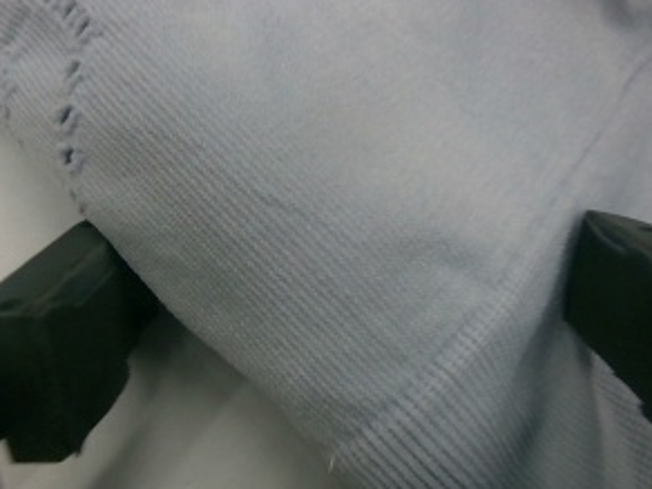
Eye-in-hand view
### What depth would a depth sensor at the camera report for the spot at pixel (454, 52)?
3.6 inches

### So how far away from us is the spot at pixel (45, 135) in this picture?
2.8 inches

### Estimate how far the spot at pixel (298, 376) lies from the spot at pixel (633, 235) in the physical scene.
2.3 inches

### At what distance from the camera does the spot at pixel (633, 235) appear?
3.1 inches

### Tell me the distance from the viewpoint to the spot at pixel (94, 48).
2.7 inches

